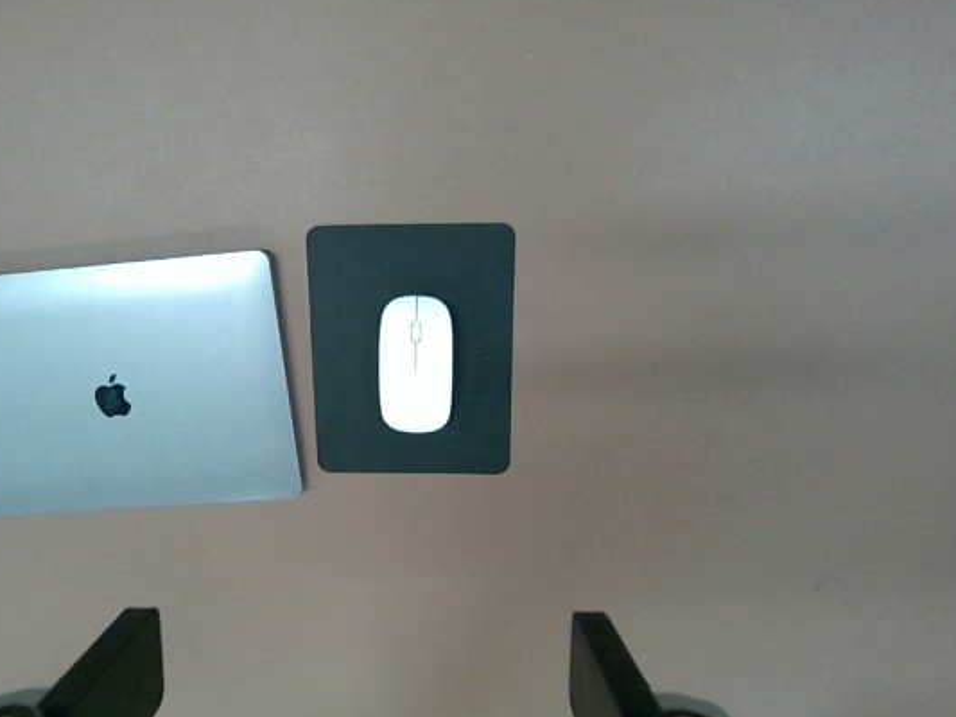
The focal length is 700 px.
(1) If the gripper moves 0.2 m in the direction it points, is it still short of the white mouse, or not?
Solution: Yes
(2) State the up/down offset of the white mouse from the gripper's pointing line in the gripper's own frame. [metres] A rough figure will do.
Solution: Up 0.06 m
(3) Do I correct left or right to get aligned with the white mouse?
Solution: Right
